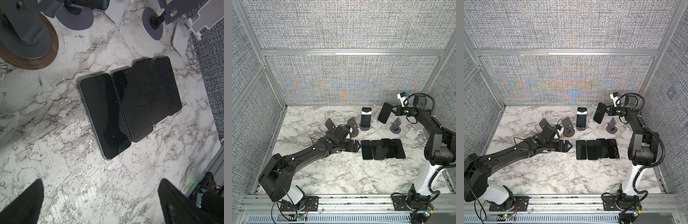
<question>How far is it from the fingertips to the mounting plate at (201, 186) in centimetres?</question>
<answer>42.6</answer>
